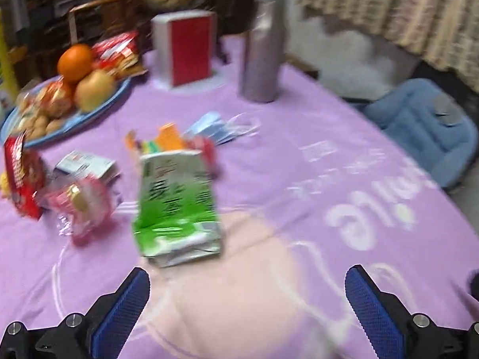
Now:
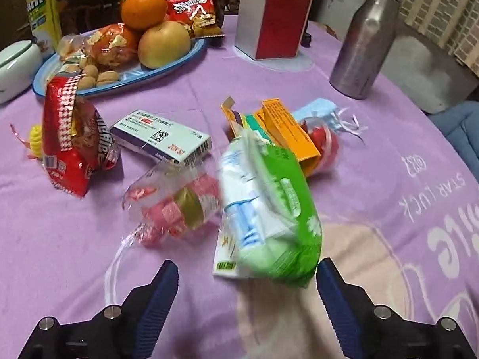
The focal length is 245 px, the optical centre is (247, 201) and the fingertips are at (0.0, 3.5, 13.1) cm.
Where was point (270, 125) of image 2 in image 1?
[163, 146]
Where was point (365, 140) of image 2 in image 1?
[261, 139]
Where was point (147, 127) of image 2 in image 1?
[76, 162]
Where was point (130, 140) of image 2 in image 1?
[66, 174]
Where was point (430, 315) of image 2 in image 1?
[331, 288]
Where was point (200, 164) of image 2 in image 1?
[111, 184]
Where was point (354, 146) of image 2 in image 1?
[250, 146]
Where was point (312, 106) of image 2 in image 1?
[199, 121]
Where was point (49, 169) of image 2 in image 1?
[15, 203]
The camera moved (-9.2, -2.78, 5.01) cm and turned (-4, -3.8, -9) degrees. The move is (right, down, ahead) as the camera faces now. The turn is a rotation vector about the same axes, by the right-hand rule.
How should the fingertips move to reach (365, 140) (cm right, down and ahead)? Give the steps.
Match in image 1: (261, 139)
Lens distortion: too large to triangulate
Estimated depth ~ 28.2 cm
Right of the camera ~ 15.1 cm
Down from the camera ~ -7.8 cm
Offset = (right, down, depth) - fingertips = (15.1, -7.8, 28.2) - (0.0, 3.5, 13.1) = (15.1, -11.3, 15.1) cm
If I closed now, would that point be between the fingertips? no
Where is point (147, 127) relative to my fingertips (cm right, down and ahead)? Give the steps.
Match in image 1: (76, 162)
Lens distortion: too large to triangulate
Estimated depth ~ 20.4 cm
Right of the camera ~ -9.1 cm
Down from the camera ~ -6.7 cm
Offset = (right, down, depth) - fingertips = (-9.1, -6.7, 20.4) - (0.0, 3.5, 13.1) = (-9.1, -10.2, 7.3) cm
If I closed now, would that point be between the fingertips? no
